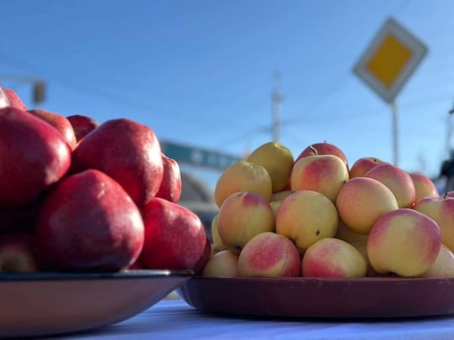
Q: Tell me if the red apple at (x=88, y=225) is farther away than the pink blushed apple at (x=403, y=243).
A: no
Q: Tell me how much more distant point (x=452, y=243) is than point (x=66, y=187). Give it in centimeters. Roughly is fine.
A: Depth difference is 14cm.
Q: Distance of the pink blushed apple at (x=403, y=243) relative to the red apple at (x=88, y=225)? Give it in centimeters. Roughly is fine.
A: Looks like 28cm.
